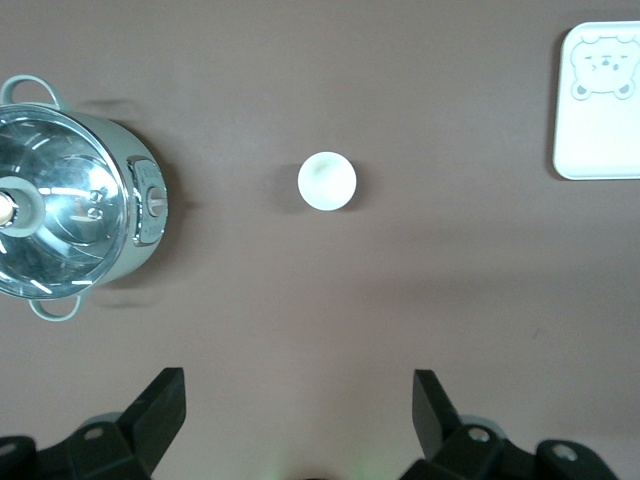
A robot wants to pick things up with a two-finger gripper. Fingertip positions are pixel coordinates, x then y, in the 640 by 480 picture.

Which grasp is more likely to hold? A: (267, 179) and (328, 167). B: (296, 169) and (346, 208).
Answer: B

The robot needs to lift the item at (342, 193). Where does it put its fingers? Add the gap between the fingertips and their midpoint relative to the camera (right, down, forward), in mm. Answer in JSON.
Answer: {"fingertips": [[298, 195], [356, 168]], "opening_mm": 90, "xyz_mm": [6, -89, 553]}

